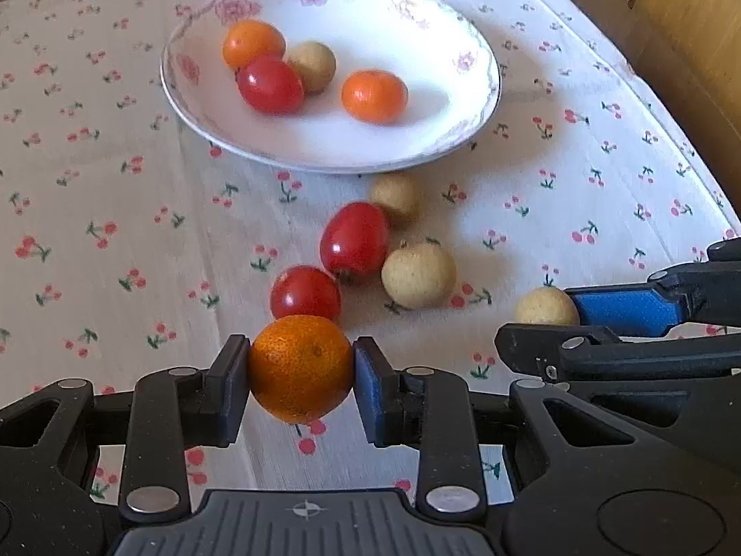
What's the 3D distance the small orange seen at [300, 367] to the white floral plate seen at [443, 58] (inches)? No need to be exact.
Around 9 inches, point to point.

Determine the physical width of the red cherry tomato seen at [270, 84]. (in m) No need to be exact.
I'd say 0.03 metres.

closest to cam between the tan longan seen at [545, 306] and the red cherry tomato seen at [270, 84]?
The nearer one is the tan longan.

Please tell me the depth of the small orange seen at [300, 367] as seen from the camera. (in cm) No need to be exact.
About 14 centimetres.

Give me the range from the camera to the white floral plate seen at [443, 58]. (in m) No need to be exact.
The camera is 0.29 metres from the white floral plate seen at [443, 58].

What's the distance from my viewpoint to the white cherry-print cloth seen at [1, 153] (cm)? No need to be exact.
The white cherry-print cloth seen at [1, 153] sits about 26 centimetres away.

